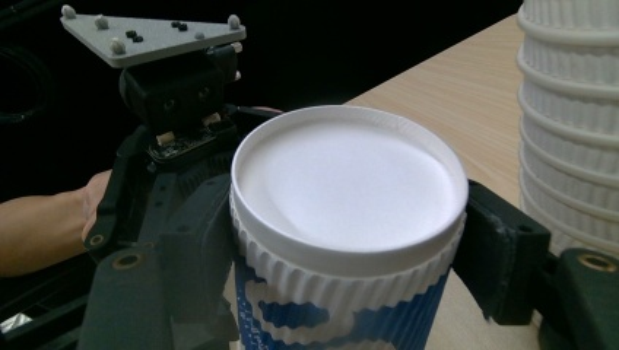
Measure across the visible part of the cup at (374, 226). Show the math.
Real size ≈ 4.9 cm
Edges: (234, 226), (462, 226)
Size in pixels = 462 - 234 = 228 px
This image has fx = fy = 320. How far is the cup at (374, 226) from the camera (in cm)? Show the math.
Depth = focal length · real size / size in pixels = 320 · 4.9 / 228 = 6.9 cm
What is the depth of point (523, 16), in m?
0.106
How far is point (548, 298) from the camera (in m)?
0.066
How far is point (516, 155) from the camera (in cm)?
28.8
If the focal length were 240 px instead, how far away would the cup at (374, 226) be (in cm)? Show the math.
Depth = focal length · real size / size in pixels = 240 · 4.9 / 228 = 5.2 cm
